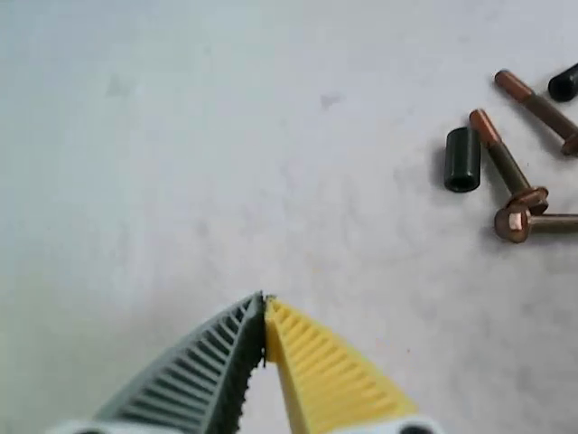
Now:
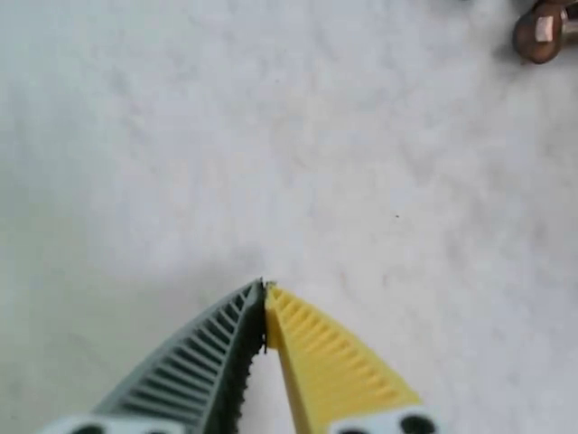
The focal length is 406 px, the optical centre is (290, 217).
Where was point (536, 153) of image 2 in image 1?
[516, 310]
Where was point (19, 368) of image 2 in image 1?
out of view
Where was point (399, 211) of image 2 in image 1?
[412, 346]
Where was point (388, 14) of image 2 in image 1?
[404, 199]
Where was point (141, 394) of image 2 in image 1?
on the gripper
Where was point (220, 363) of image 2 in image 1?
on the gripper
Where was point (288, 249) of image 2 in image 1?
hidden
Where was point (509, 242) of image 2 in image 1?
[497, 379]
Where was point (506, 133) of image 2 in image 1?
[492, 292]
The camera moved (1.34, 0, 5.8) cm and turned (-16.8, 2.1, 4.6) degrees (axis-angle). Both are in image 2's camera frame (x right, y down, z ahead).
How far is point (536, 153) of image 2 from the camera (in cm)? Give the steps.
Same point in image 1: (516, 310)
Lens distortion: small
With the camera's turn undone = (516, 310) rotated by (16.8, -2.1, -4.6) degrees = (495, 172)
Disparity in x = 495 - 536 = -41 px
Pixels from centre = 495 - 290 = 205 px
Depth = (focal length * move right - pixels from centre * move ahead) / disparity = (406 * 1.34 - 205 * 5.8) / (-41) = (544.04 - 1189) / (-41) = -644.96 / (-41) = 15.7 cm
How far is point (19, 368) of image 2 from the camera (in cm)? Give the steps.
Same point in image 1: out of view, so can't triangulate
Depth ≈ 14.6 cm
